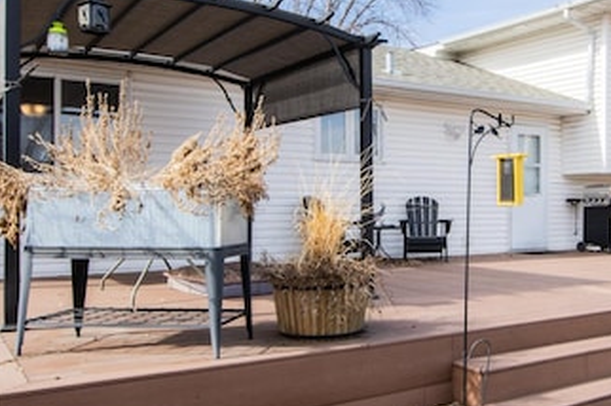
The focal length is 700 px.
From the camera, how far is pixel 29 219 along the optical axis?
133 inches

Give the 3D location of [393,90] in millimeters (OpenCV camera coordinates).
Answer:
(1143, -1447, 8851)

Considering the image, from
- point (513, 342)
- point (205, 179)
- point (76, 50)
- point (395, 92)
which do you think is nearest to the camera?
point (205, 179)

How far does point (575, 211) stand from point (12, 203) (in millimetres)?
9312

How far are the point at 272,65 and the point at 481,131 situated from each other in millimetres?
2959

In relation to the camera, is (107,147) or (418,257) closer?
(107,147)

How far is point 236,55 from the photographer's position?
6448 millimetres

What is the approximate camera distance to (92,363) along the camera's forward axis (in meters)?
3.25

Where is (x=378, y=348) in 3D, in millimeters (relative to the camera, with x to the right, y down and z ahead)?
(376, 734, 3510)

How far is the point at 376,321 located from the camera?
425cm

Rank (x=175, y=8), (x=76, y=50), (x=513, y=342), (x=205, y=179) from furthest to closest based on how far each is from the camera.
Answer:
(x=76, y=50), (x=175, y=8), (x=513, y=342), (x=205, y=179)

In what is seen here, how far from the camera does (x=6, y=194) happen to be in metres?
3.48

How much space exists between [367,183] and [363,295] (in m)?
1.34

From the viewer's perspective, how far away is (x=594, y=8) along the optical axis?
9.85 metres

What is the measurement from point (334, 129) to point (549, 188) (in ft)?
12.6

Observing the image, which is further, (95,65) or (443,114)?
(443,114)

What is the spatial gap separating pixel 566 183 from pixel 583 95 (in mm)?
1415

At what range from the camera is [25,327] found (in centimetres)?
346

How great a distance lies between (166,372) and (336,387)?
0.82 metres

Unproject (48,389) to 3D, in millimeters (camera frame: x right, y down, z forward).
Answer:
(-939, 698, 2802)

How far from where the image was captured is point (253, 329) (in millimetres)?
3977

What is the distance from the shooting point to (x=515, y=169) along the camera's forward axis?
3.91m

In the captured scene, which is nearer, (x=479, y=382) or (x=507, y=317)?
(x=479, y=382)
